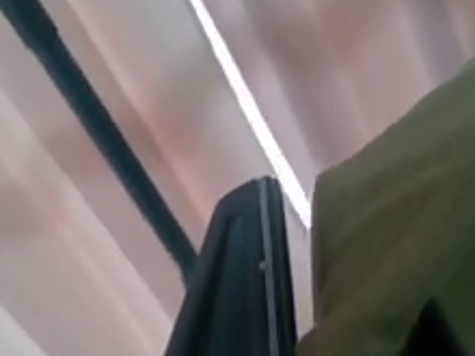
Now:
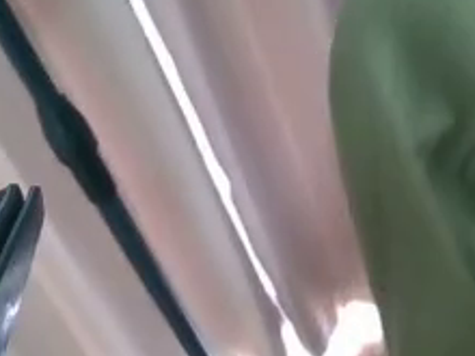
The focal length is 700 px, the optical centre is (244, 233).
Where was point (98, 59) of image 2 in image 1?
[225, 181]
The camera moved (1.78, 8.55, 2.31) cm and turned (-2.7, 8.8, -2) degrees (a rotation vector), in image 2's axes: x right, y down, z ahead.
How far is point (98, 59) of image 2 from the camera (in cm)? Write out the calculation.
Match in image 1: (225, 181)
Lens distortion: small
Without the rotation = (225, 181) rotated by (2.7, -8.8, 2) degrees = (118, 144)
Disparity in y = 144 - 59 = 85 px
Pixels from centre = 144 - 233 = -89 px
Depth = (focal length × move down - pixels from centre × move ahead) / disparity = (700 × 8.55 - (-89) × 2.31) / 85 = (5985 - (-205.59)) / 85 = 6190.59 / 85 = 72.8 cm
